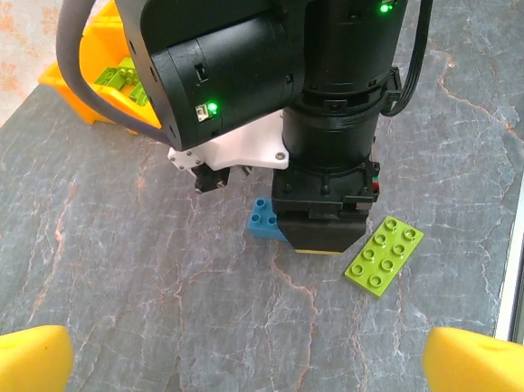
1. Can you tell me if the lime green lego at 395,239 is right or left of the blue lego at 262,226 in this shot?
right
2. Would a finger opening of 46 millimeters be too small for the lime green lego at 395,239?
no
